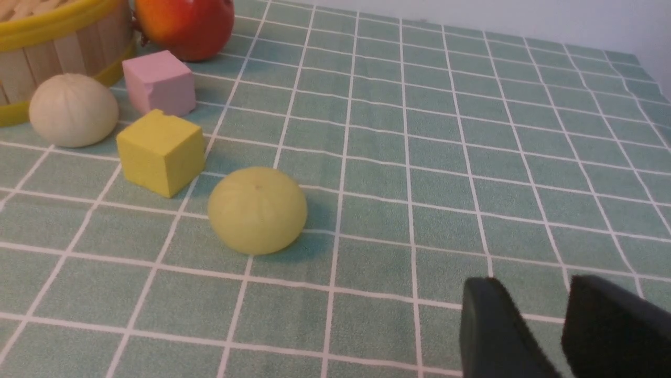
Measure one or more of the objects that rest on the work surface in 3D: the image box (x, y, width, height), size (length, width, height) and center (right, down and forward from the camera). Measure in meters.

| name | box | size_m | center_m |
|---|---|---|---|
| pale yellow round object | [208, 167, 100, 88] | [0.048, 0.045, 0.037] | [-0.044, 0.017, 0.272] |

